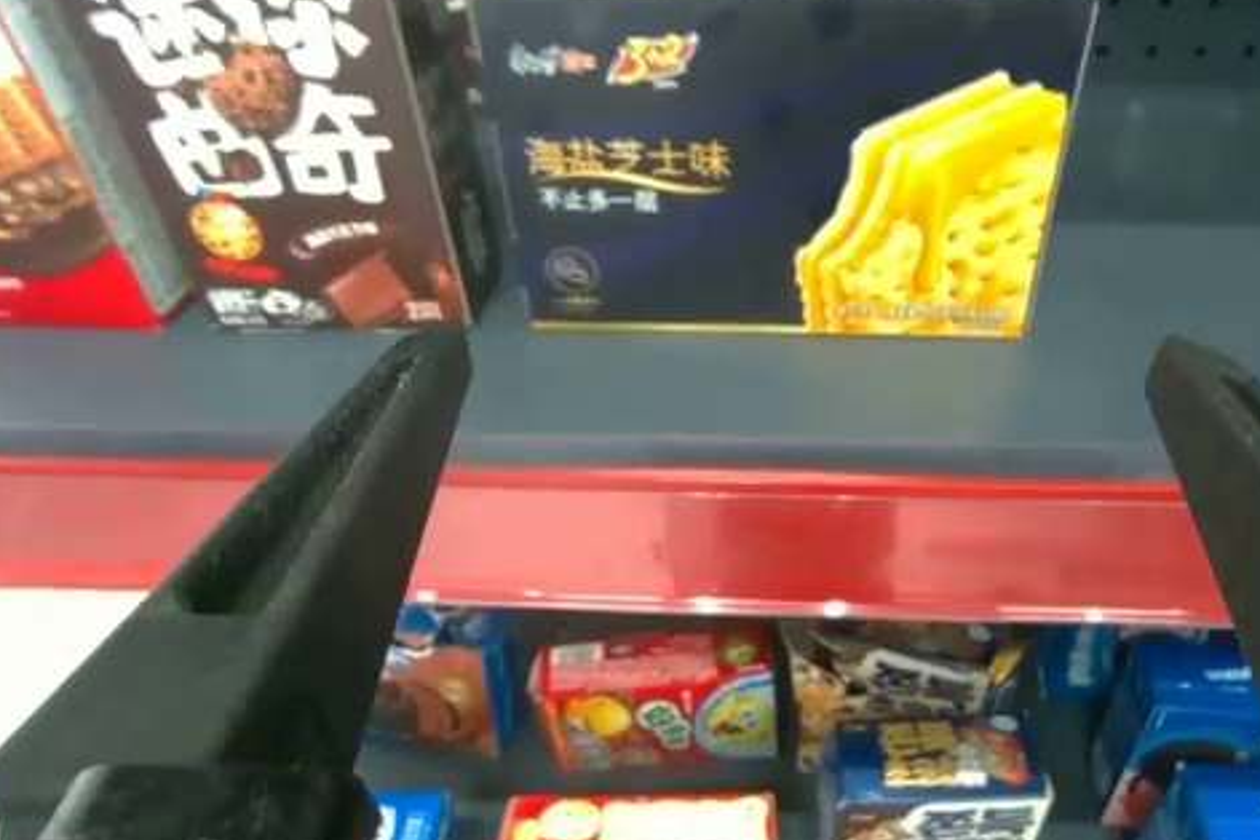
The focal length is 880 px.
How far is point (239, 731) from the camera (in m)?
0.069
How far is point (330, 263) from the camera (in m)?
0.265
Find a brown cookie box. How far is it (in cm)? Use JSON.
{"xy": [244, 116], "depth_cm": 23.8}
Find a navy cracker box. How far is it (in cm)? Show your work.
Position in the image: (803, 172)
Endpoints: (498, 151), (1063, 151)
Size in the image = 1063 - 498 = 565 px
Actual size: about 15.7 cm
Distance = focal length * actual size / size in the image = 880 * 15.7 / 565 = 24.5 cm
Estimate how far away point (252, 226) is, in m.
0.259
